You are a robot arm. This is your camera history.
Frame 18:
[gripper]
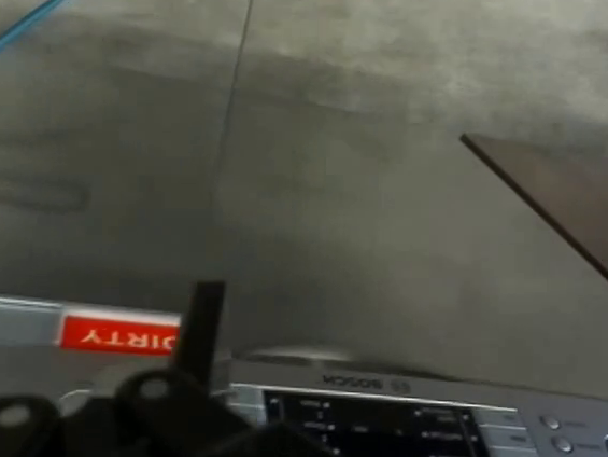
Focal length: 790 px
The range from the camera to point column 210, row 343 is 13.3 centimetres.
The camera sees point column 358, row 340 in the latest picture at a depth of 51.7 centimetres.
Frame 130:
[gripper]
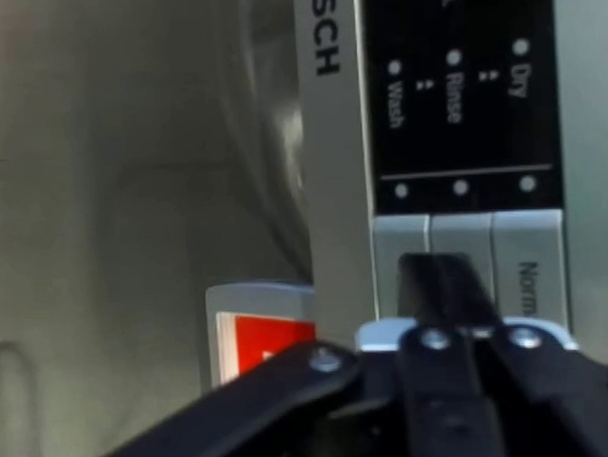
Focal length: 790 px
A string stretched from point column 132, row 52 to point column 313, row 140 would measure 83.5 centimetres.
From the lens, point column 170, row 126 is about 103.8 centimetres away.
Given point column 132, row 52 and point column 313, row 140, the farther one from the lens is point column 132, row 52.
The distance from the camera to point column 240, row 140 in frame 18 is 82.7 centimetres.
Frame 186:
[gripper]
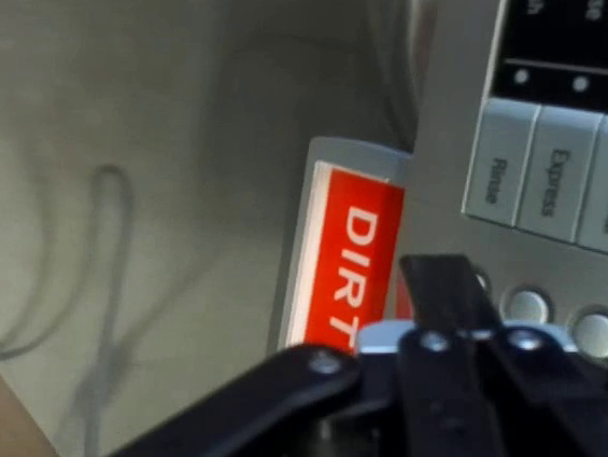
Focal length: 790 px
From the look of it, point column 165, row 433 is 10.4 centimetres from the camera.
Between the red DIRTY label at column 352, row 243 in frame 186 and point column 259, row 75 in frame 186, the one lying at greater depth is point column 259, row 75 in frame 186.
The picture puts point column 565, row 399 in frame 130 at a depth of 10.5 centimetres.
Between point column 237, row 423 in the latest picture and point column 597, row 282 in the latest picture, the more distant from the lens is point column 597, row 282 in the latest picture.
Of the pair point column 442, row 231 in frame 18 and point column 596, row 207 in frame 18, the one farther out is point column 596, row 207 in frame 18.
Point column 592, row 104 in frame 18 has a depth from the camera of 119.7 centimetres.
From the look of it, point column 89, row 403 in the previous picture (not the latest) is 97.1 centimetres from the camera.
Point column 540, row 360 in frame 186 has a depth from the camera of 12.3 centimetres.
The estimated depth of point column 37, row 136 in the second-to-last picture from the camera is 92.0 centimetres.
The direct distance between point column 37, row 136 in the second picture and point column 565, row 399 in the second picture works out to 89.6 centimetres.
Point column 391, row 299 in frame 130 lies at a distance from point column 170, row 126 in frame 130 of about 87.5 centimetres.
